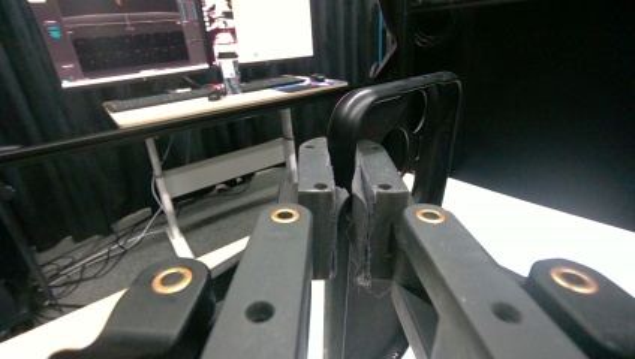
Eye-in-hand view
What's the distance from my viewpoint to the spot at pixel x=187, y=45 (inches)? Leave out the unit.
59.0

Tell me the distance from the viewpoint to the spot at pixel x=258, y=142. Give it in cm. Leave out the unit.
226.8

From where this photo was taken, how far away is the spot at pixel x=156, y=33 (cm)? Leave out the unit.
141.2

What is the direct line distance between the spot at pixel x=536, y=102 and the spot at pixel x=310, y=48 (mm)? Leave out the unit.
1177

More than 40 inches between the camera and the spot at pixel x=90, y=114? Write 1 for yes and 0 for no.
1

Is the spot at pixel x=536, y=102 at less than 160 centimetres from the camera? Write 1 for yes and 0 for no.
1

